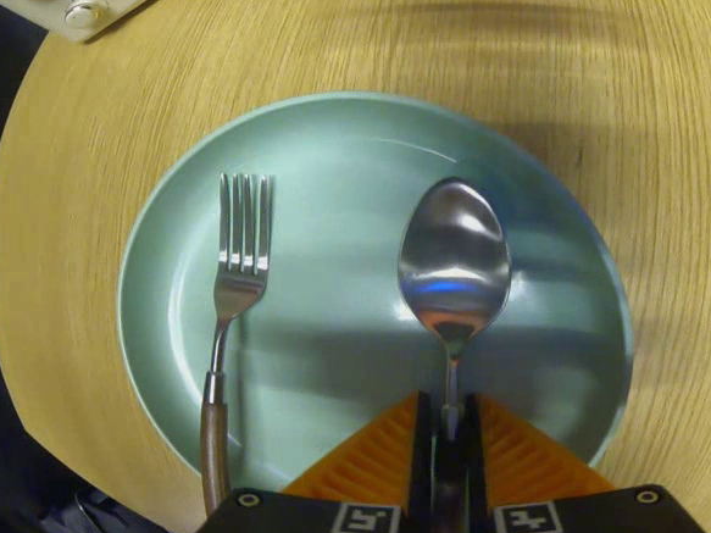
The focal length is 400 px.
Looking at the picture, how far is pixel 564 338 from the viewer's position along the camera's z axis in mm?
135

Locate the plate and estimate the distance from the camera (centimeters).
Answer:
(342, 150), 15.9 centimeters

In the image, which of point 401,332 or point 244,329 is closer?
point 401,332

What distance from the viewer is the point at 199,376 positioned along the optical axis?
0.187 meters

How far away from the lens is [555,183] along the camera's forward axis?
119 millimetres

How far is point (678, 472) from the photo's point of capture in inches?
5.10

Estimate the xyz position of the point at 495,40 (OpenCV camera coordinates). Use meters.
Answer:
(0.060, -0.122, 0.150)

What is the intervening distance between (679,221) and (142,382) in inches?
10.41

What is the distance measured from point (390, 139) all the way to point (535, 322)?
10.0 cm

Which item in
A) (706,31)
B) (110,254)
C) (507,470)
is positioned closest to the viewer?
(507,470)

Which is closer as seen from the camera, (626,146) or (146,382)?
(626,146)

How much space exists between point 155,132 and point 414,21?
16.4cm

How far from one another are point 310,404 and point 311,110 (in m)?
0.146

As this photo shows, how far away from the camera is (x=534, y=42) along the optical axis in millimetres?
145

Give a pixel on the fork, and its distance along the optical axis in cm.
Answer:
[232, 296], 17.7 cm

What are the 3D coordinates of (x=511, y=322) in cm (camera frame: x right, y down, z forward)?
(5.9, 2.6, 14.5)

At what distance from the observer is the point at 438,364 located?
0.515 feet

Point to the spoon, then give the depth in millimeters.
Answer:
(454, 260), 139 millimeters

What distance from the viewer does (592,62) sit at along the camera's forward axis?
0.448 ft

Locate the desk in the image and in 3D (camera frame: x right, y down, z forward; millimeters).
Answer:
(695, 187), at (147, -38, 125)

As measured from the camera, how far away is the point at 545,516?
0.061m
